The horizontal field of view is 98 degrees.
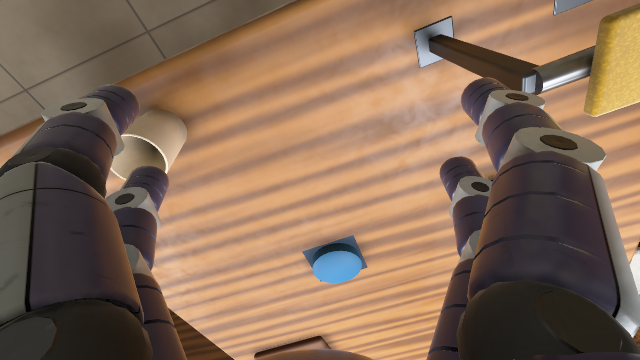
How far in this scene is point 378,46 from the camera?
0.357 m

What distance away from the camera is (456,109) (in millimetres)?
414

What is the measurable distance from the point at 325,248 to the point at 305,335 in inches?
13.44

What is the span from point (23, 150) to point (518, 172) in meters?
0.177

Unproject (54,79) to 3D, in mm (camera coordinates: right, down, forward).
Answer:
(-1001, -379, 1062)

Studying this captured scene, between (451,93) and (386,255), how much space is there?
34.0 cm

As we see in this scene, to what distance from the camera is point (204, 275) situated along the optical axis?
57.8 cm

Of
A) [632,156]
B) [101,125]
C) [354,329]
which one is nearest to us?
[101,125]

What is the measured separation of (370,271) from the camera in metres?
0.613

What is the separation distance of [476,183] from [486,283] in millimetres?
135

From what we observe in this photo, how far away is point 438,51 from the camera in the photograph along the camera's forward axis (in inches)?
13.22

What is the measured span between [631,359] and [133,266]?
161 mm

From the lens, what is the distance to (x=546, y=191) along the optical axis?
3.13 inches

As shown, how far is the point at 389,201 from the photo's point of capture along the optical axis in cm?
50.4

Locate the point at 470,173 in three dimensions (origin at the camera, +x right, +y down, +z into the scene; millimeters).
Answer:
(105, -5, 196)

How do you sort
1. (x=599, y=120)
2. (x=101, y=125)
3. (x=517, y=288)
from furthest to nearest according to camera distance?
(x=599, y=120), (x=101, y=125), (x=517, y=288)

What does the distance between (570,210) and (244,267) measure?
0.573m

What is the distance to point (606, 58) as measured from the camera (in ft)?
0.606

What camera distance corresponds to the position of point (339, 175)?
0.464 m

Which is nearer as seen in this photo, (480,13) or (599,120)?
(480,13)

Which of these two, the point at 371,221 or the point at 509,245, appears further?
the point at 371,221

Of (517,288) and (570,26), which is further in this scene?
(570,26)

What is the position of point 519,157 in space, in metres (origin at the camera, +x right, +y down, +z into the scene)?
(0.072, -0.008, 0.102)
